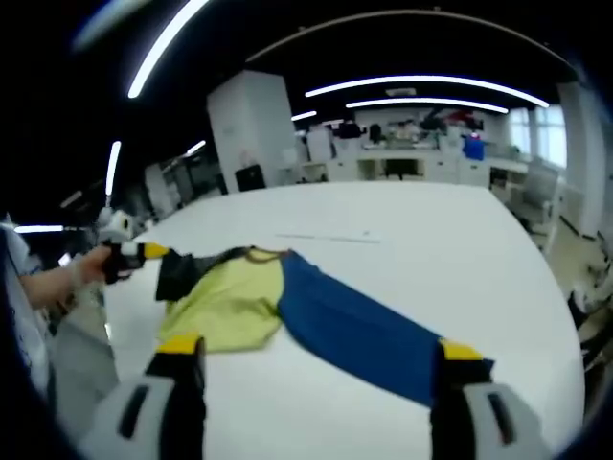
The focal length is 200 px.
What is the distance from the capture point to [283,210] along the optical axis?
81.1 centimetres

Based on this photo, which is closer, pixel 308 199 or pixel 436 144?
pixel 308 199

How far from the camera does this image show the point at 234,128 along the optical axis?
99.29 inches

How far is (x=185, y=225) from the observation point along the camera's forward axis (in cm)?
102.4

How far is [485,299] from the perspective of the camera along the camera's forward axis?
23.2 centimetres

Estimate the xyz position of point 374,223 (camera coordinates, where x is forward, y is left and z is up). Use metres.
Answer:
(0.542, -0.164, 0.066)

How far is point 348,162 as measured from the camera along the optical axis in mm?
2217

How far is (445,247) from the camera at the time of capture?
37.7 centimetres

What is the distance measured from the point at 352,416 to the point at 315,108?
228.00 inches

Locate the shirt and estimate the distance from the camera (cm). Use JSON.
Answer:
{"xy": [287, 302], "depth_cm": 31.8}

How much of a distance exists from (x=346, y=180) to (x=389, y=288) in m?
2.21

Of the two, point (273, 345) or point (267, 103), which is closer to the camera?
point (273, 345)

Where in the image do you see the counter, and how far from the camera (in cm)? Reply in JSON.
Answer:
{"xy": [460, 249], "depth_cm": 35.7}

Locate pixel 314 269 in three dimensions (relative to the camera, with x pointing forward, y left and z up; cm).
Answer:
(39.8, 0.1, -4.4)

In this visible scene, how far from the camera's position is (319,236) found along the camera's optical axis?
53.9cm

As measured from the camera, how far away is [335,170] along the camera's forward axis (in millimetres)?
2322

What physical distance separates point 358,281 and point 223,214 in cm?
90.0

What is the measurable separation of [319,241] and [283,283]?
176 millimetres

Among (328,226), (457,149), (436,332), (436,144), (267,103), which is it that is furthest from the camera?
(436,144)
